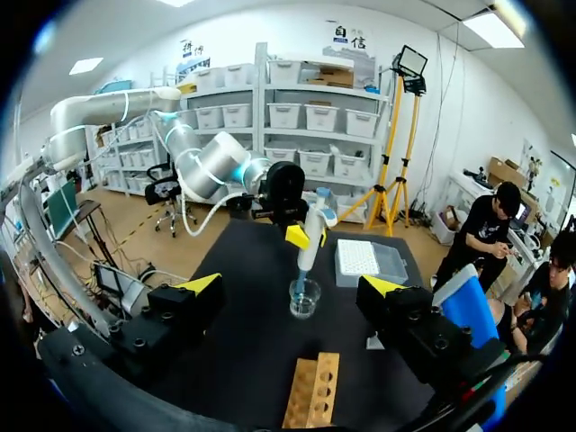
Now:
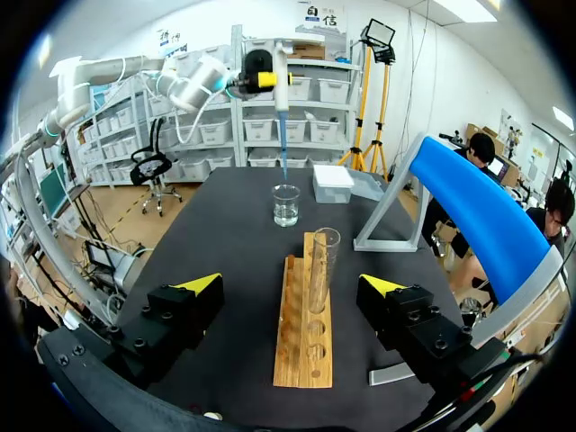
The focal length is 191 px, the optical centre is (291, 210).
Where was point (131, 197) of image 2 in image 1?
[146, 210]
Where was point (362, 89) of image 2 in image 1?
[390, 123]
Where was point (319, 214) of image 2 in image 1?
[337, 303]
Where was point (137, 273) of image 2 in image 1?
[145, 299]
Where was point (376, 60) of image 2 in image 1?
[406, 90]
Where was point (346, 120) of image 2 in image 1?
[371, 154]
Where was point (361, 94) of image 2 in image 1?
[389, 128]
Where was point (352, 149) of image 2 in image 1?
[375, 187]
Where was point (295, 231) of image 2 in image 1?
[310, 325]
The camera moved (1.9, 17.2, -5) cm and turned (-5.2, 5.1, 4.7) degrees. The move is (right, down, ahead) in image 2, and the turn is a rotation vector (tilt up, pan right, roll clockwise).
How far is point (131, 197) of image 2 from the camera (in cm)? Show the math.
In image 1: (146, 210)
Lens distortion: too large to triangulate
Estimated depth ≈ 195.6 cm
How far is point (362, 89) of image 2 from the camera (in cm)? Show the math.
In image 1: (390, 123)
Lens distortion: too large to triangulate
Estimated depth ≈ 136.0 cm
